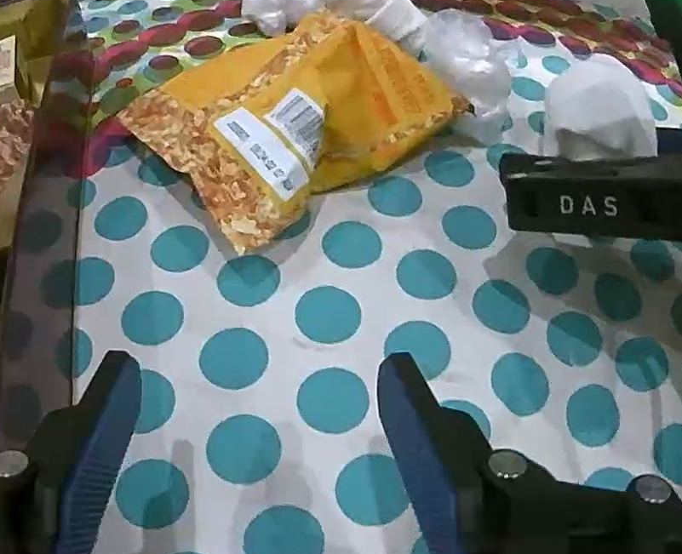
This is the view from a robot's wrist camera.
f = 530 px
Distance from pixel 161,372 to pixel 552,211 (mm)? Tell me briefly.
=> Best guess: 148 mm.
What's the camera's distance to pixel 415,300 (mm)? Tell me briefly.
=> 202 mm.
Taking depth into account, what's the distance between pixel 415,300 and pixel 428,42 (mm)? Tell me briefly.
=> 146 mm
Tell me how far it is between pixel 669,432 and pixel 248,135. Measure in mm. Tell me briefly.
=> approx 205 mm
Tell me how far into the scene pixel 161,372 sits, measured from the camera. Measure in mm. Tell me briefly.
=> Close to 179 mm.
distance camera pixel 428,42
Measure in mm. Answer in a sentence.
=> It's roughly 258 mm from the lens.
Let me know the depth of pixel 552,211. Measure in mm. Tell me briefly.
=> Depth: 169 mm.
